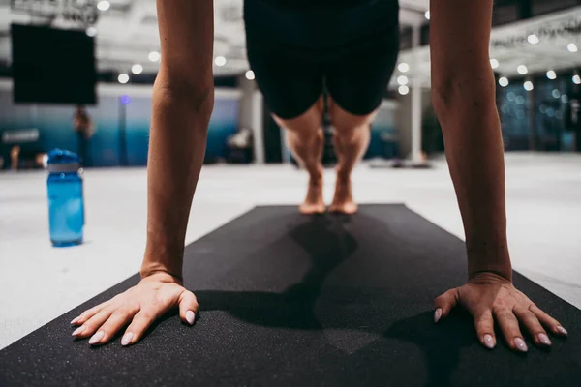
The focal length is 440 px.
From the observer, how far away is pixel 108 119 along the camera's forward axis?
41.7 feet

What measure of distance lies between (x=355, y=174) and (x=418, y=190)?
257 centimetres

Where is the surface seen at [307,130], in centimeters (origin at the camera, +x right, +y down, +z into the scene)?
(8, -30, 211)

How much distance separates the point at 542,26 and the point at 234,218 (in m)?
8.52

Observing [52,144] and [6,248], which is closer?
[6,248]

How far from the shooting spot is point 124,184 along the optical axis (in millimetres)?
5227

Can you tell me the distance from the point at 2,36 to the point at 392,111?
10.8 metres

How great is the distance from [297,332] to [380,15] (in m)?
1.10

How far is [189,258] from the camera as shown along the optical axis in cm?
141

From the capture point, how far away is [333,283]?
110 cm

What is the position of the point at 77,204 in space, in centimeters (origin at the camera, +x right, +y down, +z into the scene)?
(-87, 5, 181)

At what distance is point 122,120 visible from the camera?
12.8 metres

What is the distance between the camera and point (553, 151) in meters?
14.3

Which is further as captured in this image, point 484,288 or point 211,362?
point 484,288

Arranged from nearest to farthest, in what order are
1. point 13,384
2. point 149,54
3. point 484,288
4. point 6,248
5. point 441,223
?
point 13,384 < point 484,288 < point 6,248 < point 441,223 < point 149,54

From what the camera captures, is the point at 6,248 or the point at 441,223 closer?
the point at 6,248

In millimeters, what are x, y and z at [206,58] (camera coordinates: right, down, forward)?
(-174, -281, 918)

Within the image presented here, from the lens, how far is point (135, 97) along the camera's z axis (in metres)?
12.7

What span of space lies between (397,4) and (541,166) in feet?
22.6

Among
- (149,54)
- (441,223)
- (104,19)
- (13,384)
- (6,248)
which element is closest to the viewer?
(13,384)

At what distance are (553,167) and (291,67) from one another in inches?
266

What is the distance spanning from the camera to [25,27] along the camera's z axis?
16.4 feet

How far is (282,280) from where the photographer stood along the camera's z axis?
1.15 metres
